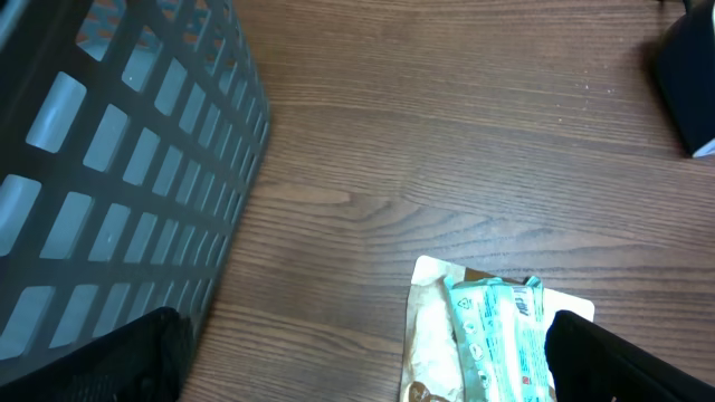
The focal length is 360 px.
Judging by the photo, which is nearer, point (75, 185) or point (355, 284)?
point (75, 185)

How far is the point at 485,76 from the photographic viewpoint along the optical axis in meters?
0.37

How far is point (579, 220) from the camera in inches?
12.94

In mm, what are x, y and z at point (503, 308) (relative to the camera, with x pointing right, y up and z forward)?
(113, -84, 284)

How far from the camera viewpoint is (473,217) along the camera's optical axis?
1.105ft

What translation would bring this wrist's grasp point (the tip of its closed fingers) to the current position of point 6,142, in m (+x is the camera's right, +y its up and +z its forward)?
(-0.114, 0.053, 0.022)

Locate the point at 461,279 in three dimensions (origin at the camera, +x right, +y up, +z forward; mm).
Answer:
(91, -69, 321)

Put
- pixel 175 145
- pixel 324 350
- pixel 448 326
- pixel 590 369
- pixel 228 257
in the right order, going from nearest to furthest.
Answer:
1. pixel 590 369
2. pixel 175 145
3. pixel 448 326
4. pixel 324 350
5. pixel 228 257

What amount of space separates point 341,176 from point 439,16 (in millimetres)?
205

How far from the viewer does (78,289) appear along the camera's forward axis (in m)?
0.16

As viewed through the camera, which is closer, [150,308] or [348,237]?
[150,308]

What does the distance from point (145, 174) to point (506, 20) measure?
1.219 ft

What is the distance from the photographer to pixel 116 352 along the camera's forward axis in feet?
0.23

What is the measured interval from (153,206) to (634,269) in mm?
380

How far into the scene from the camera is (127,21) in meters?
0.15

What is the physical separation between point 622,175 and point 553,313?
145 millimetres

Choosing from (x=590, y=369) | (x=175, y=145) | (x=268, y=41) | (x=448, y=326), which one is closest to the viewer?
(x=590, y=369)

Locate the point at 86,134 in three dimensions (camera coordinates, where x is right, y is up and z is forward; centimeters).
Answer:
(-11.1, 2.7, 14.6)

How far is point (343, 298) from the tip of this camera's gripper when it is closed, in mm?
241

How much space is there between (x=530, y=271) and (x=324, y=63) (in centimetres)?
28.9

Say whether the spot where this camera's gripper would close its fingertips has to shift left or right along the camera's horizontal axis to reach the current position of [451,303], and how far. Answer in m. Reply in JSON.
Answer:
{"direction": "right", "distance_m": 0.076}

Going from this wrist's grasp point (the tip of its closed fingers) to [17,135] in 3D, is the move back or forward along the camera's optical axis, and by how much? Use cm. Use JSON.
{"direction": "forward", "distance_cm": 2.5}

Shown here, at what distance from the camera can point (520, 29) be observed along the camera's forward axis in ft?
1.23

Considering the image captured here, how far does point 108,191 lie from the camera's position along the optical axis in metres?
0.17

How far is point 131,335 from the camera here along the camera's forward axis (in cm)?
7.6

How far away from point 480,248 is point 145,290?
265 millimetres

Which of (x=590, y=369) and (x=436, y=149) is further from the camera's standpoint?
(x=436, y=149)
